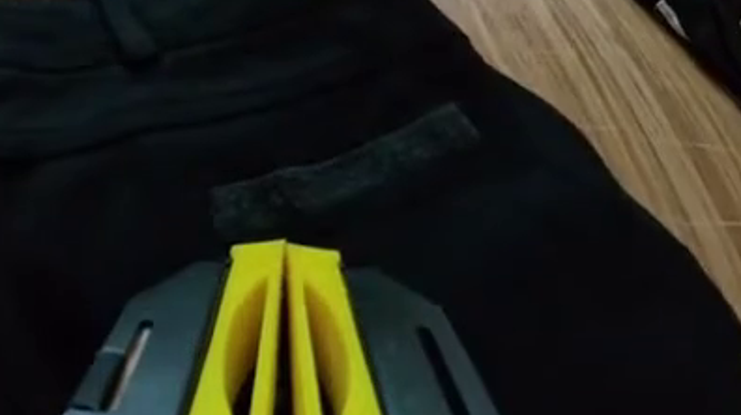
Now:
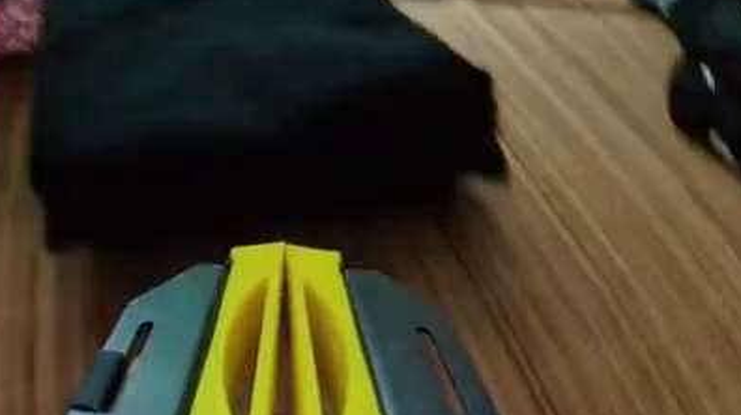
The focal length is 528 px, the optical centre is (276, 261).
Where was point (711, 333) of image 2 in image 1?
[601, 146]
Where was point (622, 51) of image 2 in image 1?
out of view
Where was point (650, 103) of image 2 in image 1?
out of view
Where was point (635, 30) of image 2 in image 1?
out of view
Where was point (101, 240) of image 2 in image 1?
out of view
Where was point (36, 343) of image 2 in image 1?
out of view
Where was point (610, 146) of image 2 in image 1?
out of view
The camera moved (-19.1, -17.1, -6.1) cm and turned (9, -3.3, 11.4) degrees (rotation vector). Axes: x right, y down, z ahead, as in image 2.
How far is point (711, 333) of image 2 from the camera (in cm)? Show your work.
In image 1: (601, 146)
Lens distortion: too large to triangulate
Estimated depth ≈ 45.8 cm
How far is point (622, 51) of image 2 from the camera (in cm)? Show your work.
In image 1: out of view, so can't triangulate
Estimated depth ≈ 81.7 cm
